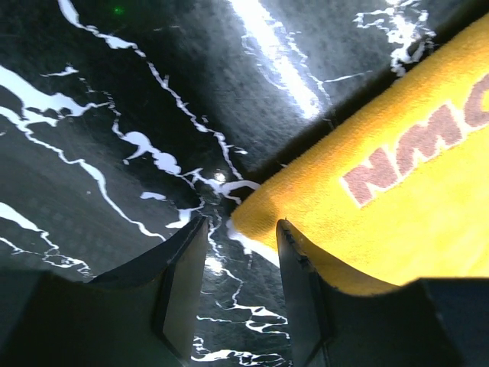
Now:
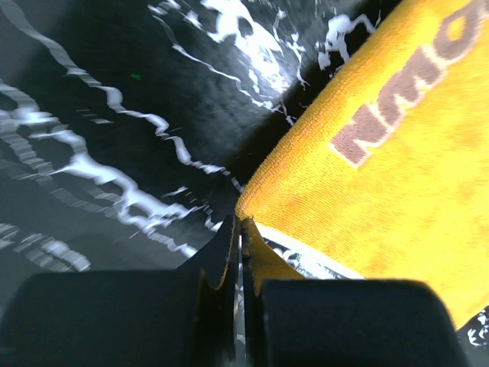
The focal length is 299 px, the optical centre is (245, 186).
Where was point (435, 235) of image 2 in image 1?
[410, 182]
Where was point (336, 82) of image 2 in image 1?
moved
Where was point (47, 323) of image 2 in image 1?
on the gripper
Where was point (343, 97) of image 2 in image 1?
moved
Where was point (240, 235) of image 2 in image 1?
on the gripper
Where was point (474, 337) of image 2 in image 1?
hidden
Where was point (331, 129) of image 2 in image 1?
moved
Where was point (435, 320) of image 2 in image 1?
on the gripper
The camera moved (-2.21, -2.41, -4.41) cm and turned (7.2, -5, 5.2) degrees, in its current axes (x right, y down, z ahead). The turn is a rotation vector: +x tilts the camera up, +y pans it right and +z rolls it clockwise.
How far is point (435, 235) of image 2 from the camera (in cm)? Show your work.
Same point in image 1: (410, 182)
Lens distortion: small
Without the rotation = (410, 182) rotated by (-7.2, 5, -5.2) degrees = (447, 203)
Disparity in y = 203 - 235 = -32 px
Pixels from centre = 203 - 186 = 17 px
Depth = (focal length · move down - pixels from centre · move ahead) / disparity = (299 · (-2.41) - 17 · (-4.41)) / (-32) = (-720.59 - (-74.97)) / (-32) = -645.62 / (-32) = 20.2 cm
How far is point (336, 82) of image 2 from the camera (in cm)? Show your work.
Same point in image 1: it moved, so can't triangulate
Estimated depth ≈ 12.6 cm
